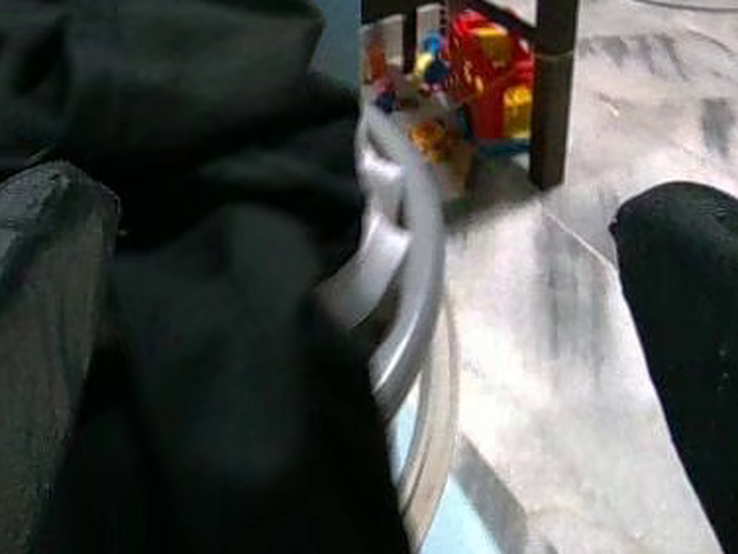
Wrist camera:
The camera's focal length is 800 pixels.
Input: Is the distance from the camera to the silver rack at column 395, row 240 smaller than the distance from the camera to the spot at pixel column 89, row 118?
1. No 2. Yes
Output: 1.
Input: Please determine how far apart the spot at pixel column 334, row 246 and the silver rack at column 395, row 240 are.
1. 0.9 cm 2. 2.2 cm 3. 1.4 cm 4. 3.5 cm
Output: 4.
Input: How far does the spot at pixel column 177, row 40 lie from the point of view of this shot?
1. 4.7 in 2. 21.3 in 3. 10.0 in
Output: 3.
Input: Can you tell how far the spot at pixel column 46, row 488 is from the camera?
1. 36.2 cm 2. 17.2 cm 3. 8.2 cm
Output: 3.
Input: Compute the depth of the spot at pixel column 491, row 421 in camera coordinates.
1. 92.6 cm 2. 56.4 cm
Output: 1.
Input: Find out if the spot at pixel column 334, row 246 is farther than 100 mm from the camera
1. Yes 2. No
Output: 1.
